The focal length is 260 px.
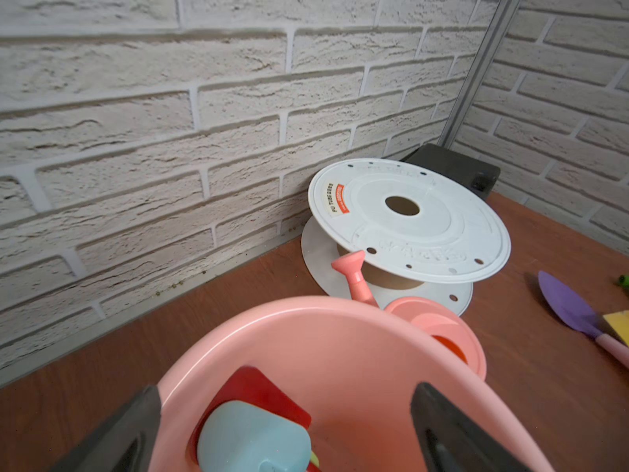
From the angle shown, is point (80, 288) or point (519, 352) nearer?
point (80, 288)

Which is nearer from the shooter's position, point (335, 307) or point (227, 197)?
point (335, 307)

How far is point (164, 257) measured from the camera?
14.28 inches

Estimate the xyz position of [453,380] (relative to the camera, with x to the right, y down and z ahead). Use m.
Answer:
(0.084, 0.084, 0.171)

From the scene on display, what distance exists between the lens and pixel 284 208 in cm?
48.9

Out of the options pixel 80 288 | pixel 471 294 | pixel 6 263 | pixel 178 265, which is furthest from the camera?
pixel 471 294

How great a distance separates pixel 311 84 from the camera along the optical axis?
1.278 feet

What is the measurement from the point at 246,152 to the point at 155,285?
23.0 centimetres

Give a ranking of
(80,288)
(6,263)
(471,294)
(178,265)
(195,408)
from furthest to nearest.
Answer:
(471,294)
(178,265)
(80,288)
(6,263)
(195,408)

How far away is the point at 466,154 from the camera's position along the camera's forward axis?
0.81 meters

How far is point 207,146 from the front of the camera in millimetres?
323

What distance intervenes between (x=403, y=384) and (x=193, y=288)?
324 millimetres

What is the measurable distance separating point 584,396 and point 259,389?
446mm

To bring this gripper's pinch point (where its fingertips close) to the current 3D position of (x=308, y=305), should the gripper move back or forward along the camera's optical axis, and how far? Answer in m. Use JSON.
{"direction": "forward", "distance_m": 0.098}

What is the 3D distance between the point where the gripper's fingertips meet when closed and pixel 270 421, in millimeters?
116

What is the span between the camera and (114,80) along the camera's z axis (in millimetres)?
227

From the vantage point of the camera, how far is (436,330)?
0.27 meters

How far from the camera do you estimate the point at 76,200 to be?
0.821 ft

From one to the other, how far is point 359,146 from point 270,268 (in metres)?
0.30

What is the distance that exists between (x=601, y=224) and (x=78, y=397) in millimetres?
1002

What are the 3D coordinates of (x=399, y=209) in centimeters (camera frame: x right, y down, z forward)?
(14.0, -4.1, 46.4)

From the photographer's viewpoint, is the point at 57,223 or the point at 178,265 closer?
the point at 57,223

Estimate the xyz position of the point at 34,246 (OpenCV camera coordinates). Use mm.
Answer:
(-290, 9, 243)

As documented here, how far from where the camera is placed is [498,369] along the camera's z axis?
1.267 ft

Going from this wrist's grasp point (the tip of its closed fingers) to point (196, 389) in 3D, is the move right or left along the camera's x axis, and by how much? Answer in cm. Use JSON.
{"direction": "left", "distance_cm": 6.3}

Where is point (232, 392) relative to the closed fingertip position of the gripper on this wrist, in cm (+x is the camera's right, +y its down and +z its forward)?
(-4.9, 5.1, 8.7)

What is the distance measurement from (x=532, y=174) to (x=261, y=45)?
0.72 m
